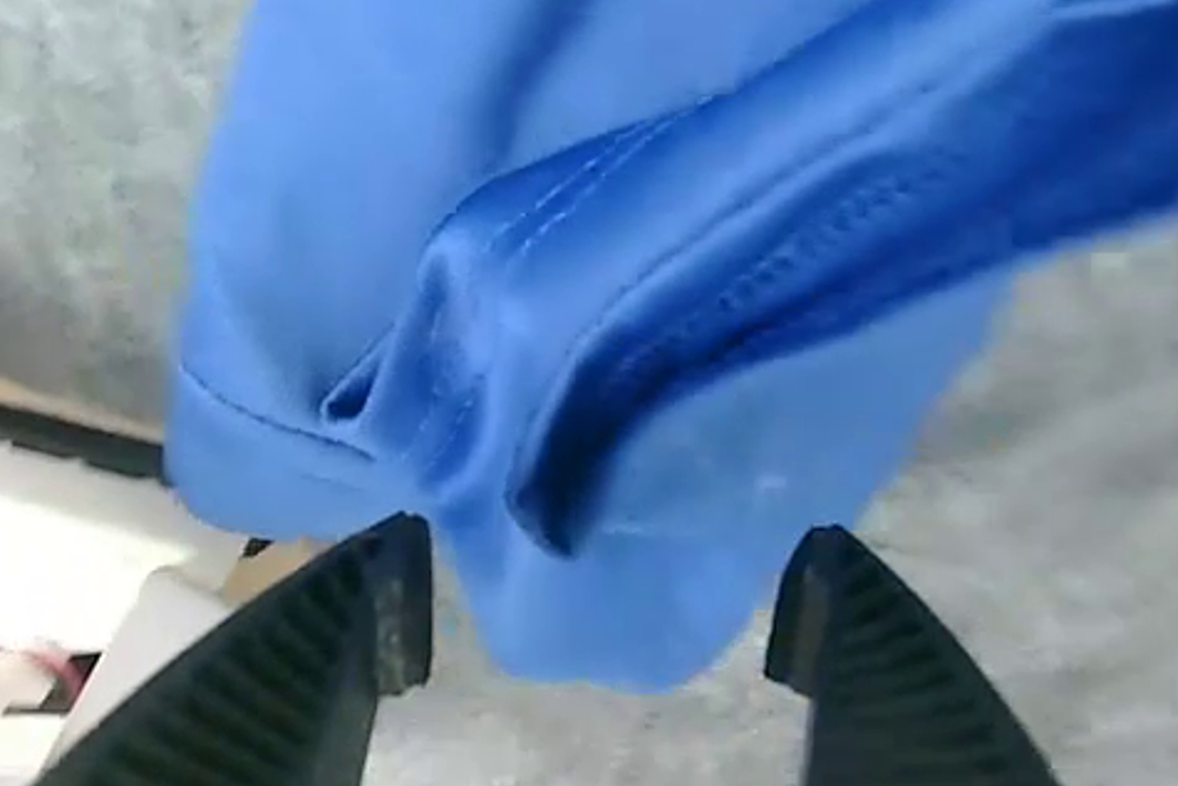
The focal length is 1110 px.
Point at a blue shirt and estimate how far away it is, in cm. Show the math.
Location: (663, 110)
Endpoints: (194, 233), (1092, 233)
Apparent size = 1092 − 194 = 898 px
True size ≈ 12.4 cm
Depth = focal length × true size / apparent size = 1110 × 12.4 / 898 = 15.3 cm
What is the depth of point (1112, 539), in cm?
20.1
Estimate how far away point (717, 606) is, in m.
0.20
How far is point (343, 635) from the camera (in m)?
0.11
